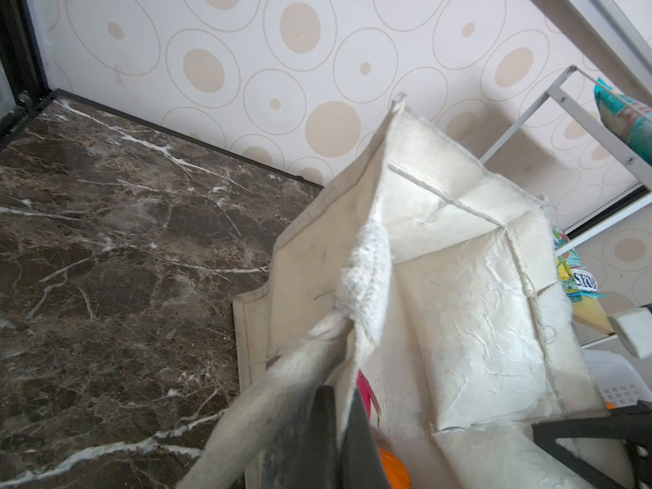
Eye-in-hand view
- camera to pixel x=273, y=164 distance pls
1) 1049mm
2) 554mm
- 2) 554mm
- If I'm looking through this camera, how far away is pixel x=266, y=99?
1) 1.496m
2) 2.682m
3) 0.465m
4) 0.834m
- 3) 0.465m
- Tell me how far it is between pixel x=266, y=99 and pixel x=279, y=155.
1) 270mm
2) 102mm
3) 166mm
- 2) 102mm
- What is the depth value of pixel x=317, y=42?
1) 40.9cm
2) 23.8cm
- 1) 40.9cm
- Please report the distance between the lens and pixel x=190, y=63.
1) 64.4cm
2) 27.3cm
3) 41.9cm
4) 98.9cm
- 3) 41.9cm
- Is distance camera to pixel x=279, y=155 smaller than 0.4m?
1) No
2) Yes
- 1) No
